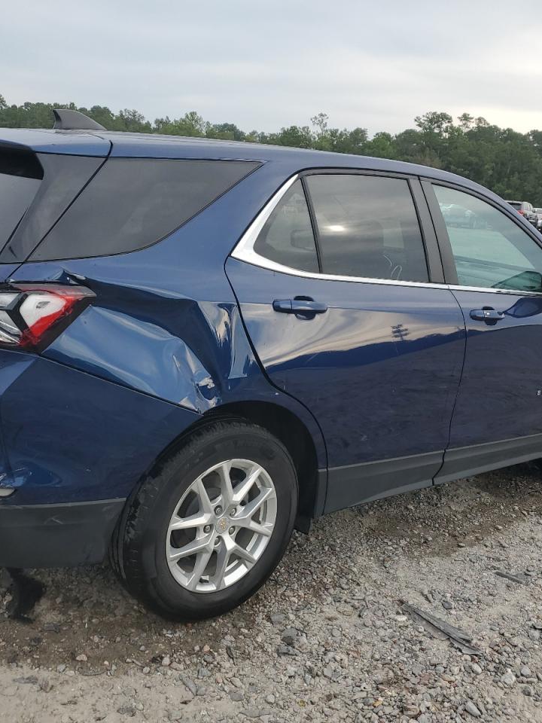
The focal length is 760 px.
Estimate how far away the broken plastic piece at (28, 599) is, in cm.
300.8
